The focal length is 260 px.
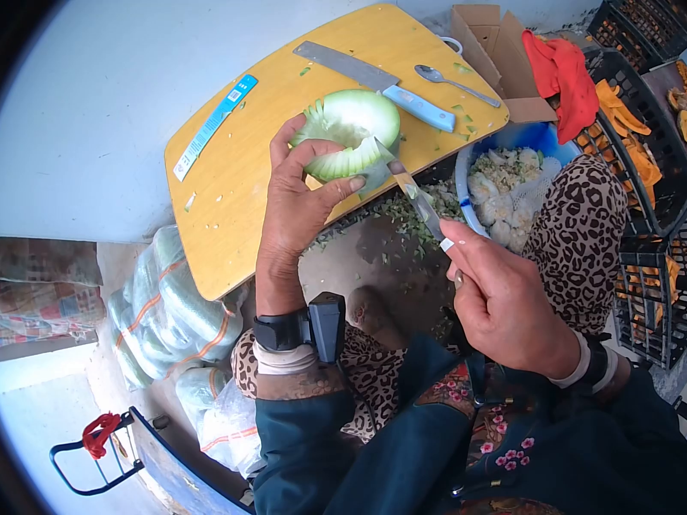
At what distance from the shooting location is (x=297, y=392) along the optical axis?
9.57 inches

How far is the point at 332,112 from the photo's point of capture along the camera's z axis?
27.2cm

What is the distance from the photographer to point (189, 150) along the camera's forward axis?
1.449ft

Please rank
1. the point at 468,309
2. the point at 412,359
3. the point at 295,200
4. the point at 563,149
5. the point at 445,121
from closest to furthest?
1. the point at 468,309
2. the point at 295,200
3. the point at 445,121
4. the point at 412,359
5. the point at 563,149

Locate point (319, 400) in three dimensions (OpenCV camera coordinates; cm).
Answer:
(-2.9, 15.0, 24.9)

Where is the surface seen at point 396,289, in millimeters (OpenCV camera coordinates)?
(128, 78, 634)

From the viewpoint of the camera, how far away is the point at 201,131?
0.436 meters

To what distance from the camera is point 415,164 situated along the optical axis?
0.337m

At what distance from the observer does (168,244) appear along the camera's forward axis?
566 mm

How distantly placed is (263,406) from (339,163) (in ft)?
0.854

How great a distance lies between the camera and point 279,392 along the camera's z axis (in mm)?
237

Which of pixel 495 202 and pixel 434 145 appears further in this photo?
pixel 495 202

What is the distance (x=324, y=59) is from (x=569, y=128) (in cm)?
49.1

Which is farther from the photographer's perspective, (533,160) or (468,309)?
(533,160)

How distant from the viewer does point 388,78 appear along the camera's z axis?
1.115 feet

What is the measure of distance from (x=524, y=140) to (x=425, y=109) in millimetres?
396

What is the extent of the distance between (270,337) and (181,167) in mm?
427

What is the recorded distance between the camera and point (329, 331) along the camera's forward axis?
9.95 inches

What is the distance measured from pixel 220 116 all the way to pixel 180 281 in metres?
0.362

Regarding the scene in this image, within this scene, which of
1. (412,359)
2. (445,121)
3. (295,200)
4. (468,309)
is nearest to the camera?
(468,309)

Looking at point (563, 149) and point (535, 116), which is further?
point (563, 149)

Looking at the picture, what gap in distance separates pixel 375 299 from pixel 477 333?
1.491 ft

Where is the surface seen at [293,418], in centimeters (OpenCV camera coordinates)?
(-5.5, 16.3, 23.1)
